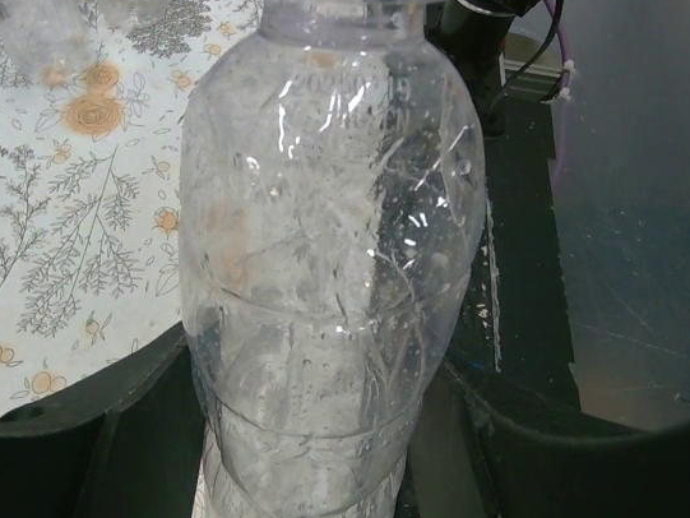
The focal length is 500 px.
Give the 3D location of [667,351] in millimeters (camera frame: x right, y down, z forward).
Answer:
(230, 66, 370)

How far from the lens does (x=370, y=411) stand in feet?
0.26

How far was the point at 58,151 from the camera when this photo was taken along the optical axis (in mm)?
363

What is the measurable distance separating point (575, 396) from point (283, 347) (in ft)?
1.05

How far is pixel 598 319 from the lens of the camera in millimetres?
372

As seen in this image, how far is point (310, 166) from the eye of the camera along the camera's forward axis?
68 mm

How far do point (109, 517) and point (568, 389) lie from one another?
333 millimetres

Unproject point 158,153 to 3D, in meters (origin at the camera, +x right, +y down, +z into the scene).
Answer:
(-0.144, -0.081, 0.377)

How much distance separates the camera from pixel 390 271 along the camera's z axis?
71 millimetres

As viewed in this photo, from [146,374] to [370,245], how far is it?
5.2cm

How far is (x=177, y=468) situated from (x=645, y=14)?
0.66 meters

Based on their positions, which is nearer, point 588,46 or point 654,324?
point 654,324

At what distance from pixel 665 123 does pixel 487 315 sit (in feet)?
0.94

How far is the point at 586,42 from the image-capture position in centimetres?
52.2

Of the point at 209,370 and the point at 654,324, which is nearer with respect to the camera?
the point at 209,370

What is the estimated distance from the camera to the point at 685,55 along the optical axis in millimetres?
536

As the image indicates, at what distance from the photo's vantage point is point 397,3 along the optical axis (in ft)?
0.22

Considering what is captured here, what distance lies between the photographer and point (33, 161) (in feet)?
1.17

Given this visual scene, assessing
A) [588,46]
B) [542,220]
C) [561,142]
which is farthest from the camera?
[588,46]

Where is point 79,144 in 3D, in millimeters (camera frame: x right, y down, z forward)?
(-203, -87, 369)

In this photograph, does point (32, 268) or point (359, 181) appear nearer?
point (359, 181)

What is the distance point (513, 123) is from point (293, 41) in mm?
422

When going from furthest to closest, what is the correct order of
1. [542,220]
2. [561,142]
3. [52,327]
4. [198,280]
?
[561,142] > [542,220] > [52,327] > [198,280]
